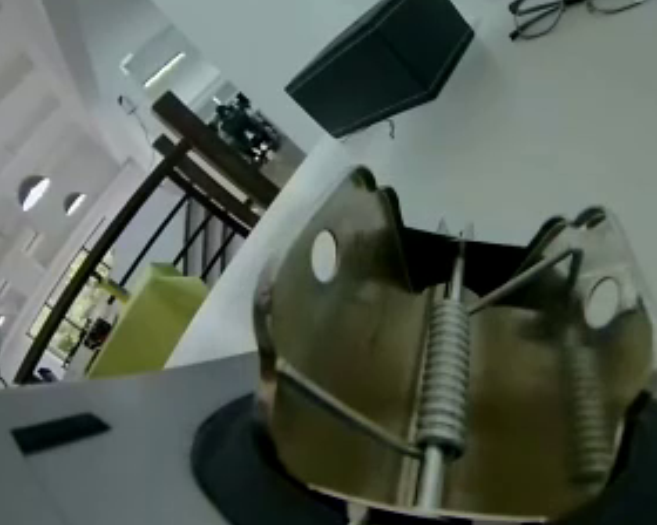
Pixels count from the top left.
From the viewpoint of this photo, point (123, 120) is four hundred thirty-four centimetres away.
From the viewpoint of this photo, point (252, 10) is sixty-six centimetres away.
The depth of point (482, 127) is twenty-one centimetres.
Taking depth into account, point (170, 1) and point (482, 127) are one hundred four centimetres apart.
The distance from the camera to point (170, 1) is eighty-three centimetres.
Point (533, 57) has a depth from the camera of twenty centimetres.
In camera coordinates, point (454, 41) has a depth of thirty centimetres.
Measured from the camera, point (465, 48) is thirty centimetres away.
